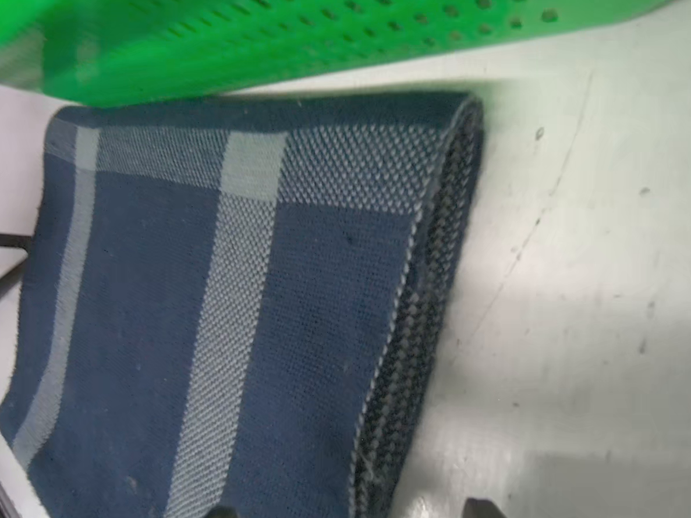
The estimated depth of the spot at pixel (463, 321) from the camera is 4.6 in.
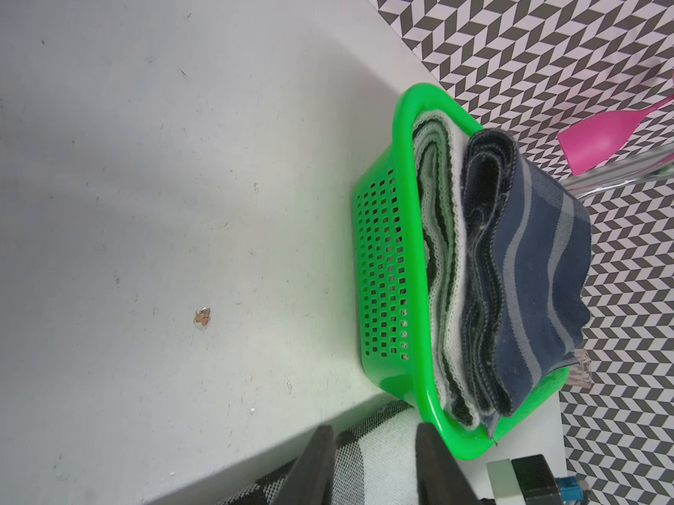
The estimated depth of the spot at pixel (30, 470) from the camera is 5.1 in.
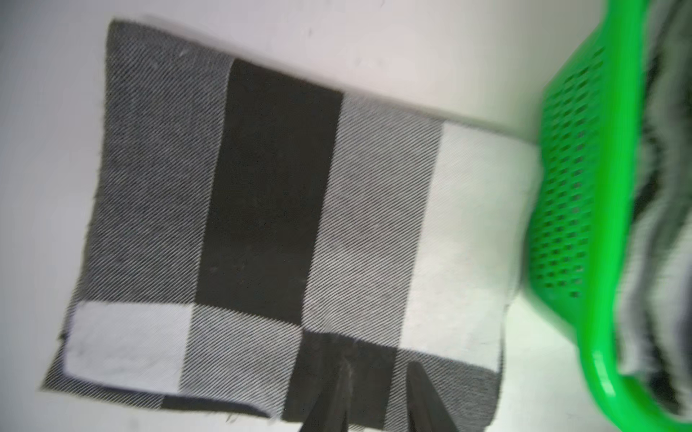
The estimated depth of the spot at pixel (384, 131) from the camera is 7.5 in.
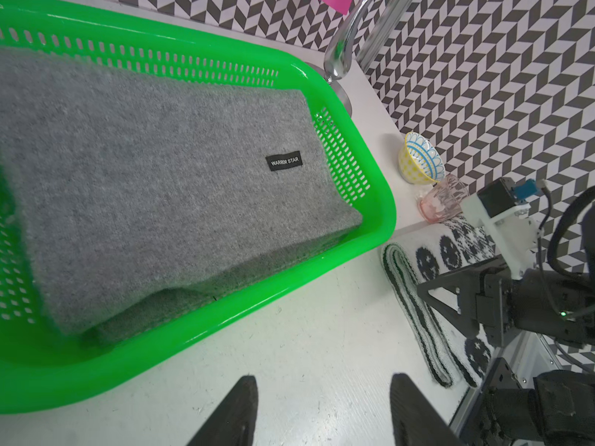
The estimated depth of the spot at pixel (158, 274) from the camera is 7.6 in.
